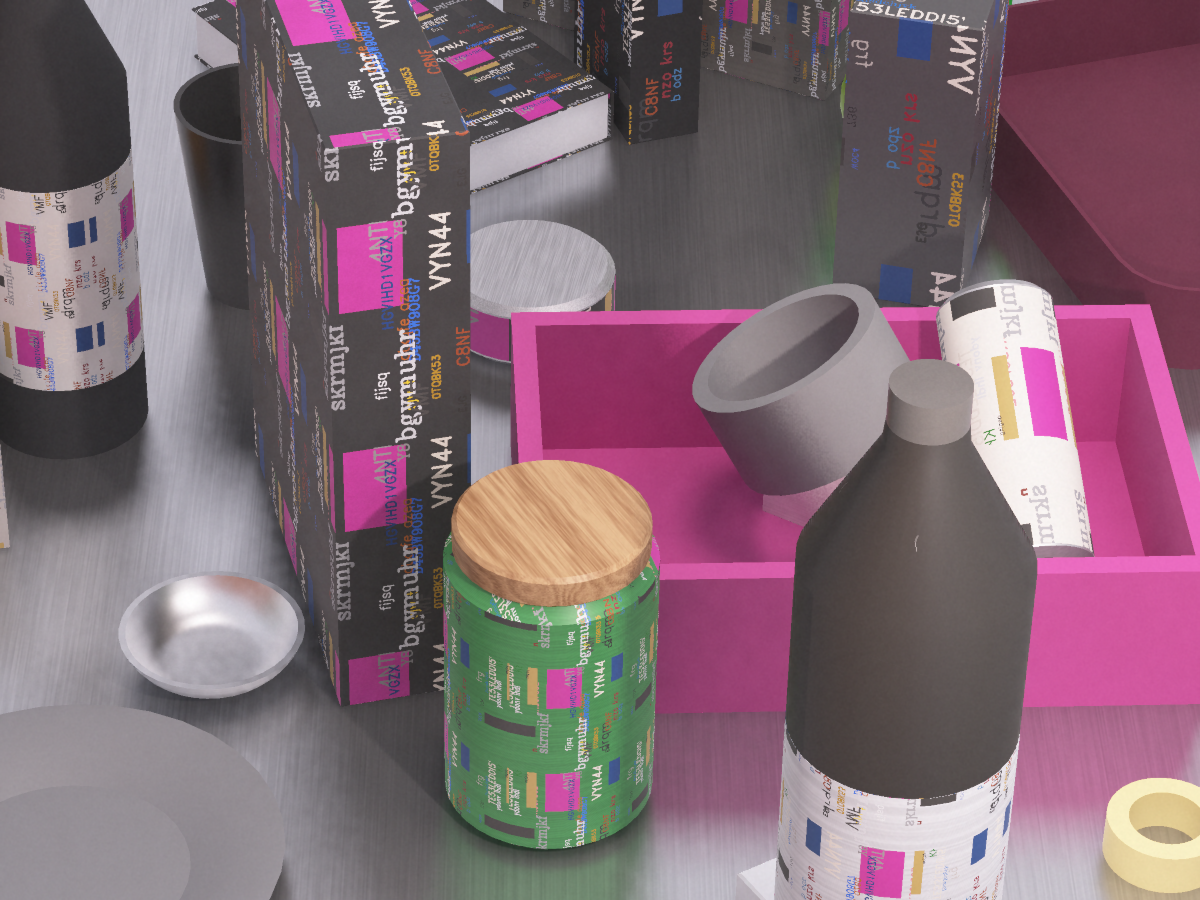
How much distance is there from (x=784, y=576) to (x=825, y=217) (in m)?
0.400

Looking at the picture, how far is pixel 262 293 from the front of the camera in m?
1.730

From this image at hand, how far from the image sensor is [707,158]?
6.703ft

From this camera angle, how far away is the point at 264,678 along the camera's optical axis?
166.7 cm

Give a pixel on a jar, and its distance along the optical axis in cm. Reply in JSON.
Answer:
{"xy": [550, 654], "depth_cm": 154.1}

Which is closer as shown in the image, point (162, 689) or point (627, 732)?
point (627, 732)

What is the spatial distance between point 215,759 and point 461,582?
0.157 meters

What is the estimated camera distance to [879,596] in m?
1.365

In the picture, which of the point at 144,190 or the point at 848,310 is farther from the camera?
the point at 144,190

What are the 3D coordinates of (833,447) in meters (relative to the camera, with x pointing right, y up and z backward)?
(0.103, 0.001, -1.694)

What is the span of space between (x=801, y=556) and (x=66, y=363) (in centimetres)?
51.5

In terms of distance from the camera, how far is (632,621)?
1549 mm

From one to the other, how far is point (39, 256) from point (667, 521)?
0.313 metres

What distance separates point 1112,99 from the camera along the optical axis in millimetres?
2092

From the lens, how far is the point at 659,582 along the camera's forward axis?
5.163 ft

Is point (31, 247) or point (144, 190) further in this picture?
point (144, 190)

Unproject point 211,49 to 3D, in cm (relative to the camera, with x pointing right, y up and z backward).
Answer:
(-21.2, 21.8, -209.9)

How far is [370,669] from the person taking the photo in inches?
65.89

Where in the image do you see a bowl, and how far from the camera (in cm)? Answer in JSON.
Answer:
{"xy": [211, 633], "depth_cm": 171.5}
